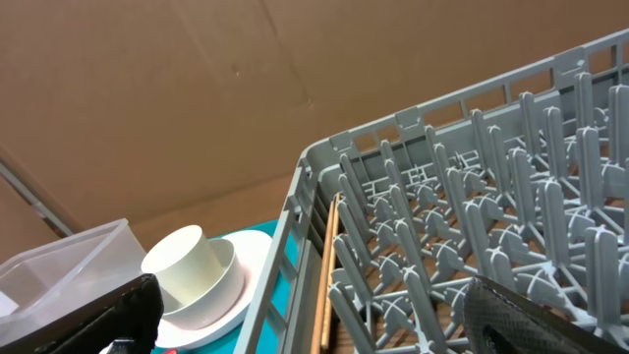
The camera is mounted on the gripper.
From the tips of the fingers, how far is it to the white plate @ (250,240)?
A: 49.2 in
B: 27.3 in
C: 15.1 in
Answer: C
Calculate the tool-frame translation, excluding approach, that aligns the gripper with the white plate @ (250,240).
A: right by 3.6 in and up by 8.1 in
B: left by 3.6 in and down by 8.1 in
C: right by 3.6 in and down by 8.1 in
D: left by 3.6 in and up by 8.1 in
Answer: B
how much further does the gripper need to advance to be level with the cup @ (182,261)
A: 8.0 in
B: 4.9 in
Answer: A
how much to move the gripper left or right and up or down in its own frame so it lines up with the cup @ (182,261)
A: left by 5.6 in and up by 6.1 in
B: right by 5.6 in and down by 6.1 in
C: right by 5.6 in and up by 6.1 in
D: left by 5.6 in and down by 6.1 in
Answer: D
